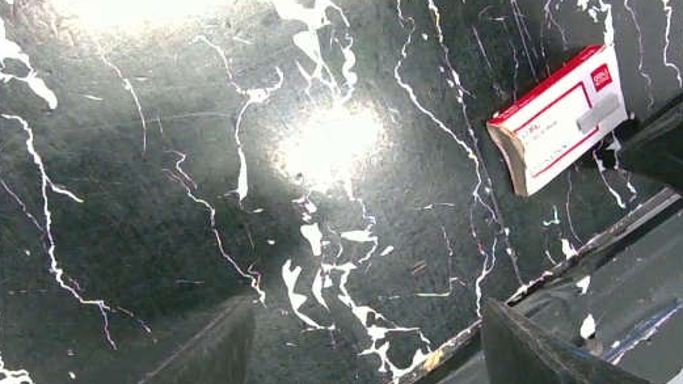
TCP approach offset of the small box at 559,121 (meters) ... 0.114
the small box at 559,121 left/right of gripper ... right
